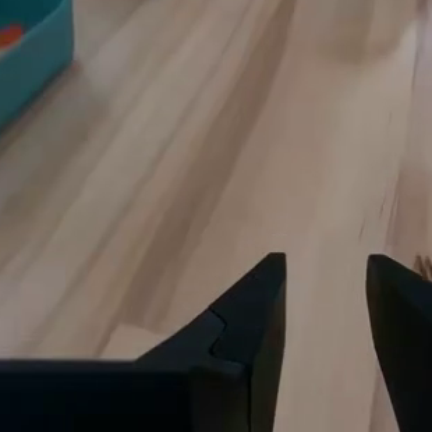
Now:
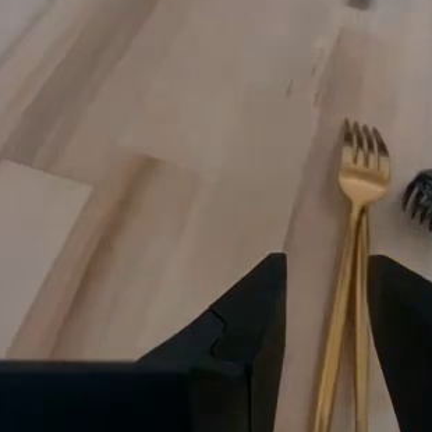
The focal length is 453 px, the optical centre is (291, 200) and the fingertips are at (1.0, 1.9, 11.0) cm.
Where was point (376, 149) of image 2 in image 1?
out of view
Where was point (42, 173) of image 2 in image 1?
[148, 332]
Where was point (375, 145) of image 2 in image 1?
out of view
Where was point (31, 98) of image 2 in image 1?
[138, 260]
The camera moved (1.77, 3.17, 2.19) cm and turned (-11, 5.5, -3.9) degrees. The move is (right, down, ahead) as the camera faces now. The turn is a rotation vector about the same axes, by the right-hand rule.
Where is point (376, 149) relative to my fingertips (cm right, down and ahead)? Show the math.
Match in image 1: out of view, so can't triangulate
Depth: about 24.1 cm
Right of the camera = (x - centre x) * depth / focal length = (376 - 291) * 24.1 / 453 = 4.5 cm
Down from the camera = (y - centre y) * depth / focal length = (149 - 200) * 24.1 / 453 = -2.7 cm
Offset = (right, down, depth) - fingertips = (4.5, -2.7, 24.1) - (1.0, 1.9, 11.0) = (3.5, -4.6, 13.1) cm
Between the fingers? no
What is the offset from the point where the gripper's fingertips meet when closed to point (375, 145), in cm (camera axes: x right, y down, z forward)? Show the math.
Match in image 1: out of view, so can't triangulate
Depth: about 24.4 cm
Right of the camera = (x - centre x) * depth / focal length = (375 - 291) * 24.4 / 453 = 4.5 cm
Down from the camera = (y - centre y) * depth / focal length = (145 - 200) * 24.4 / 453 = -3.0 cm
Offset = (right, down, depth) - fingertips = (4.5, -3.0, 24.4) - (1.0, 1.9, 11.0) = (3.5, -4.9, 13.4) cm
Between the fingers? no
